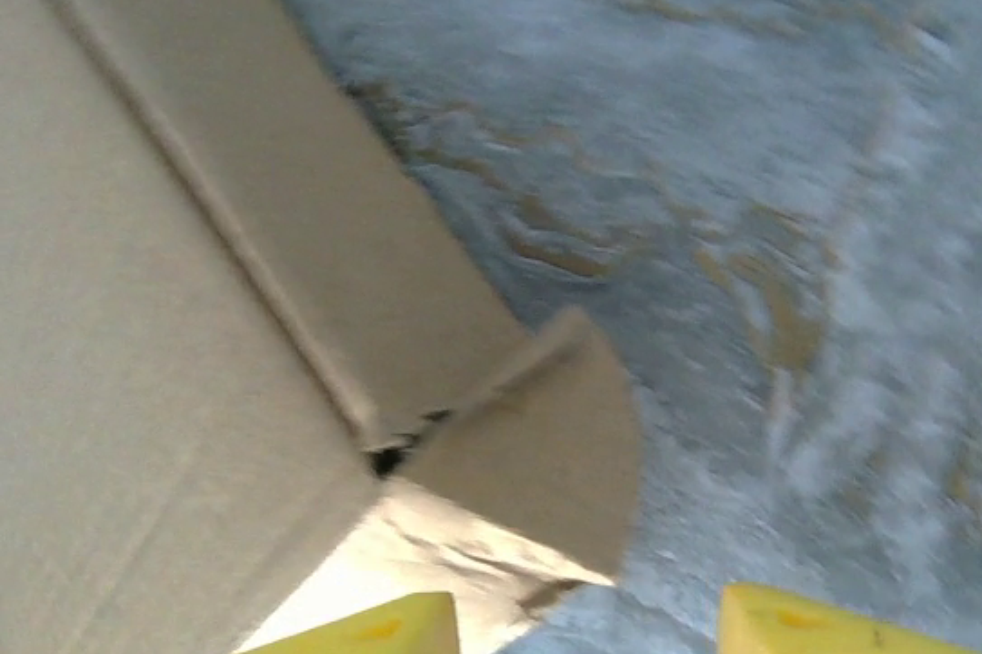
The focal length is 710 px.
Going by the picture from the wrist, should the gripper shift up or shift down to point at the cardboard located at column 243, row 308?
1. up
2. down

1

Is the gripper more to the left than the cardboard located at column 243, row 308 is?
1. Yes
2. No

2

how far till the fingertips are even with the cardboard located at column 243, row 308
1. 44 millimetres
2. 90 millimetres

1

